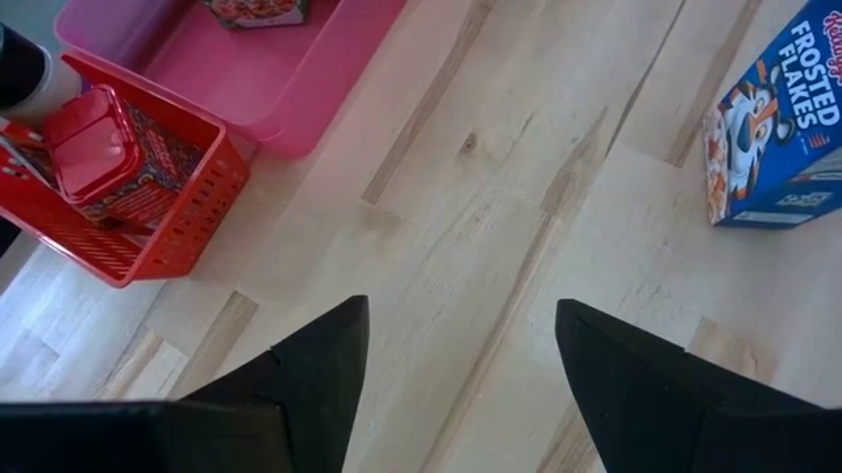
[request] With the pink bin at [270, 78] as the reference, is the red-lidded box at [124, 162] to its left or right in the image?
[reply] Left.
[request] Does a forward translation of 30 centimeters leave the gripper's fingertips short of the point level with the red-lidded box at [124, 162]? (yes/no)
[reply] No.
[request] Which vertical direction in the frame gets the pink bin at [270, 78] over to the red-lidded box at [124, 162]?
[reply] Down.
[request] Would advancing the gripper 30 centimeters along its pointing direction leave the fingertips short of the point level with the pink bin at [270, 78]? (yes/no)
[reply] No.
